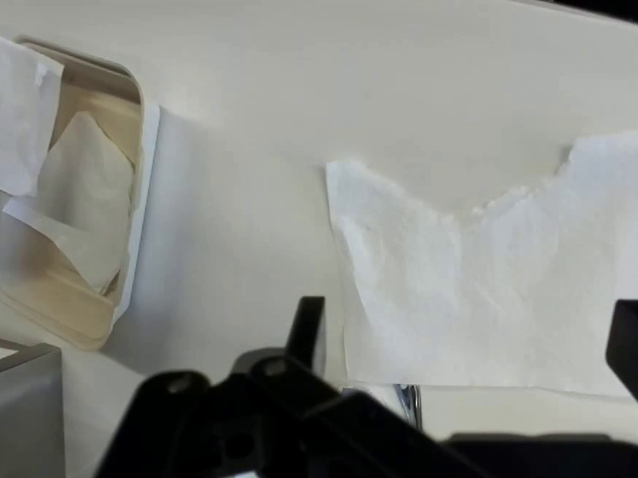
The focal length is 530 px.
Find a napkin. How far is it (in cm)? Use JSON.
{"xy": [482, 289], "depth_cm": 39.3}
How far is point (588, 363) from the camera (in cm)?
37.8
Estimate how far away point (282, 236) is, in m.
0.44
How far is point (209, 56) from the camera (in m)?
0.43
